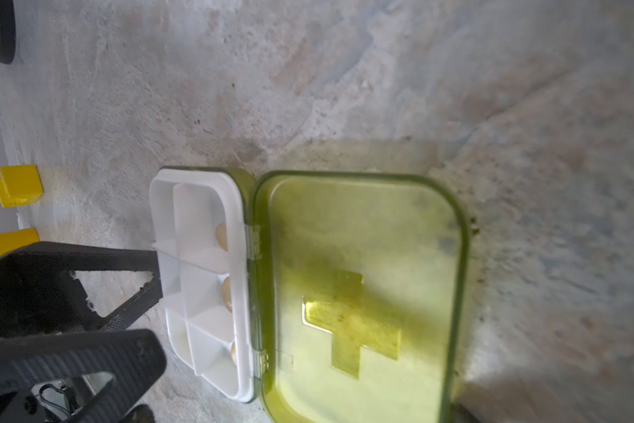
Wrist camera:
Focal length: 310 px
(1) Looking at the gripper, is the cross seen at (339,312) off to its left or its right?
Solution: Right.
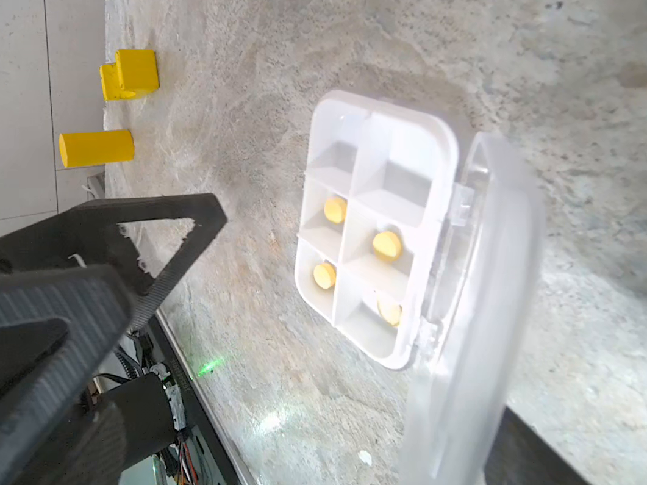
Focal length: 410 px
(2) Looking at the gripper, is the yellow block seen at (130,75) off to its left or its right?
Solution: Left.
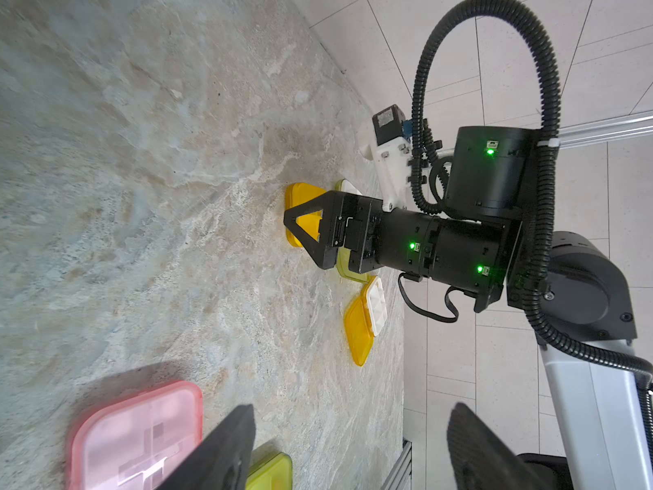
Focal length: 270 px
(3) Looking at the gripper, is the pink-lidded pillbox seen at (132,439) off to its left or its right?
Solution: Left.
